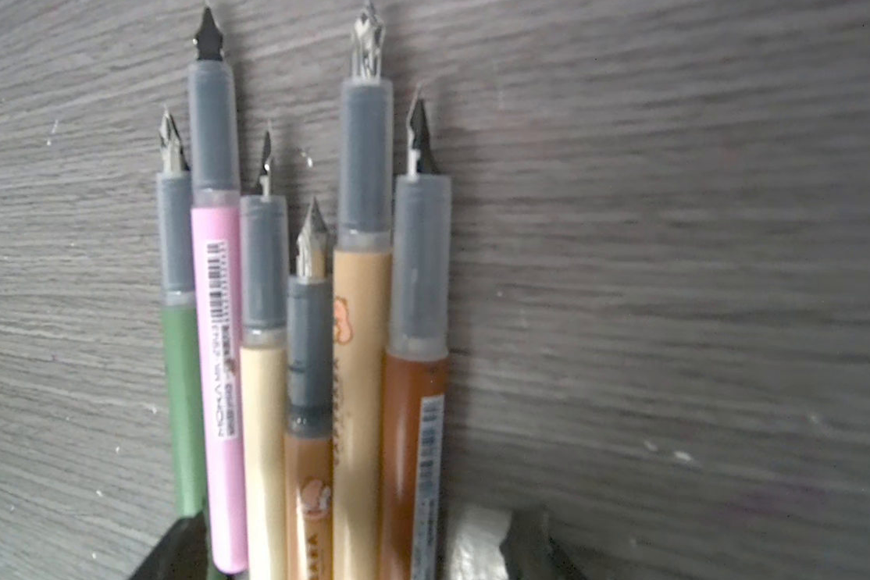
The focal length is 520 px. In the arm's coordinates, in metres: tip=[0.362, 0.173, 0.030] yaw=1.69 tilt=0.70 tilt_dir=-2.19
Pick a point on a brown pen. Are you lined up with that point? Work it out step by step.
Brown pen: at (416, 367)
Spot straight below the gripper: (375, 527)
Error right in the image ~ 0.009 m
Error up in the image ~ 0.030 m
Image right, in the arm's axes = (cos(yaw), sin(yaw)) = (cos(1.69), sin(1.69)) = (-0.119, 0.993)
Image up, in the arm's axes = (-sin(yaw), cos(yaw)) = (-0.993, -0.119)
Move = error right * image right + error up * image up = 0.009 * (-0.119, 0.993) + 0.030 * (-0.993, -0.119) = (-0.031, 0.005) m
Target = tip + move = (0.362, 0.173) + (-0.031, 0.005) = (0.331, 0.178) m
Length of the move = sqrt((-0.031)**2 + 0.005**2) = 0.031 m
Lined up (within 0.02 m)? 0.031 >= 0.02, so no
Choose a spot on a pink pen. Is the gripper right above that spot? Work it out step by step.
Pink pen: at (213, 90)
Spot straight below the gripper: (375, 527)
Error right in the image ~ -0.040 m
Error up in the image ~ 0.082 m
Image right, in the arm's axes = (cos(yaw), sin(yaw)) = (cos(1.69), sin(1.69)) = (-0.119, 0.993)
Image up, in the arm's axes = (-sin(yaw), cos(yaw)) = (-0.993, -0.119)
Move = error right * image right + error up * image up = -0.040 * (-0.119, 0.993) + 0.082 * (-0.993, -0.119) = (-0.077, -0.049) m
Target = tip + move = (0.362, 0.173) + (-0.077, -0.049) = (0.285, 0.124) m
Length of the move = sqrt((-0.077)**2 + (-0.049)**2) = 0.091 m
Lined up (within 0.02 m)? 0.091 >= 0.02, so no
